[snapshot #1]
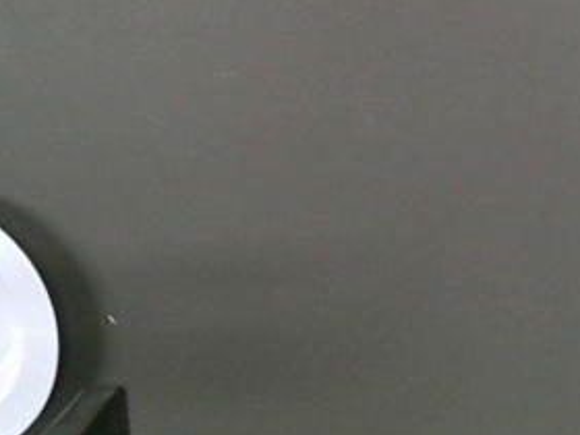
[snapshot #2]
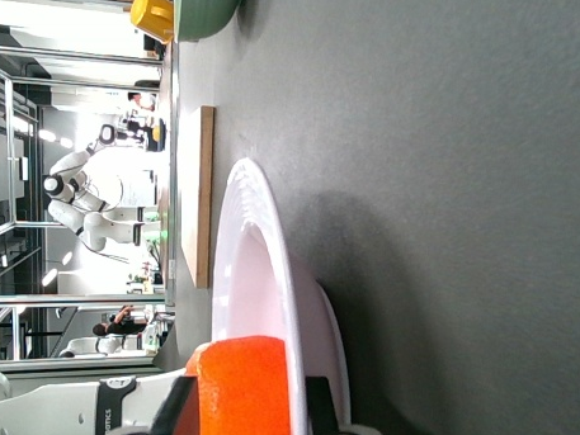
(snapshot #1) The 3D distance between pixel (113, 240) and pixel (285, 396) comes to 17.8 centimetres.
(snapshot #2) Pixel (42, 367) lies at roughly 128.5 centimetres from the camera.
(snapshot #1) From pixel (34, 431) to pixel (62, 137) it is 24.8 centimetres.
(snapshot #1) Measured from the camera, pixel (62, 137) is 62.1 centimetres away.
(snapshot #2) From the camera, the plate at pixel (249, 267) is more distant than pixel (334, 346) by 8.4 centimetres.
